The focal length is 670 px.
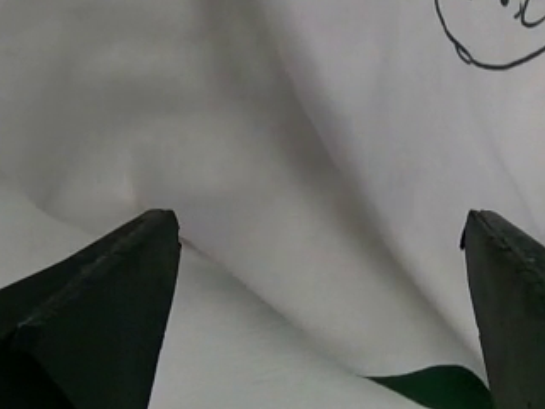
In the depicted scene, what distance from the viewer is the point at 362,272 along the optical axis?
0.807 feet

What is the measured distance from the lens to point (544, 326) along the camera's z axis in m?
0.096

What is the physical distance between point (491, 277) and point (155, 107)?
131mm

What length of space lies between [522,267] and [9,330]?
0.076 m

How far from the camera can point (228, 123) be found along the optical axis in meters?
0.229

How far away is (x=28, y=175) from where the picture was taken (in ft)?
0.705

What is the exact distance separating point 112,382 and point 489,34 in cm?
19.7

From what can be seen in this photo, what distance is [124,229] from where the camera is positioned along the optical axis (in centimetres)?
13.4

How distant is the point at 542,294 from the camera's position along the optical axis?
95mm

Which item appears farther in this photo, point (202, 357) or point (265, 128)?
point (202, 357)

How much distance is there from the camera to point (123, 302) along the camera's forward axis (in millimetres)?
123

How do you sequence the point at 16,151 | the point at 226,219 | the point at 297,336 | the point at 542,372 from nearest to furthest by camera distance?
the point at 542,372, the point at 16,151, the point at 226,219, the point at 297,336

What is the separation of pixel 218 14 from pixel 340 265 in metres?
0.099

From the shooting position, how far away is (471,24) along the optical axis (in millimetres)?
246

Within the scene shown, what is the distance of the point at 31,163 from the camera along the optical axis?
0.702 feet

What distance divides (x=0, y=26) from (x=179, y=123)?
0.197 ft

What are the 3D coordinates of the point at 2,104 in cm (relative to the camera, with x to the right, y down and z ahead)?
(-8.0, -3.0, 20.6)

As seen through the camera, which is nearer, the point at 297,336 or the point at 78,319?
the point at 78,319

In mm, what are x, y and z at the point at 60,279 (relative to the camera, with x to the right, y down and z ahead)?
(-32, 11, 107)

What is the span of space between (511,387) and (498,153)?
0.550 ft

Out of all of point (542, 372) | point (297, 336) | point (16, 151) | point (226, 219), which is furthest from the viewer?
point (297, 336)

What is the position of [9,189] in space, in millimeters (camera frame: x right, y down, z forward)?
(-81, -5, 215)

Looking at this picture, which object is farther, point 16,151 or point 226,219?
point 226,219
